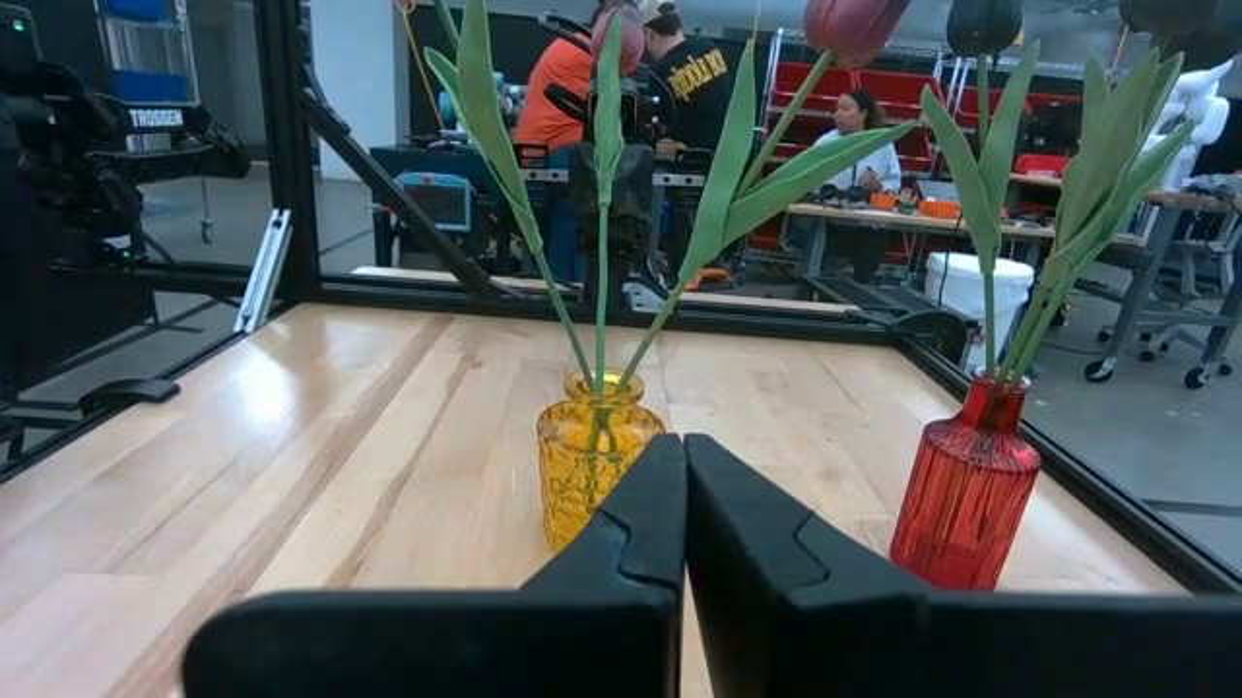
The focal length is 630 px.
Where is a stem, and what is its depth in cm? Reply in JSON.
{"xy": [748, 177], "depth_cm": 28.3}
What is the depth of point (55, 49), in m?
2.26
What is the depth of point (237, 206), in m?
4.47
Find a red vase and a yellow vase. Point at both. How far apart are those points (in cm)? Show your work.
Red vase: at (977, 464), depth ≈ 32.8 cm
Yellow vase: at (592, 444), depth ≈ 33.2 cm
Gap across the image ≈ 20.2 cm
Depth gap = 33.2 - 32.8 = 0.4 cm
Total distance = √(gap across the image² + depth gap²) = √(20.2² + 0.4²) = 20.2 cm
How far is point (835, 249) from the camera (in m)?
3.37
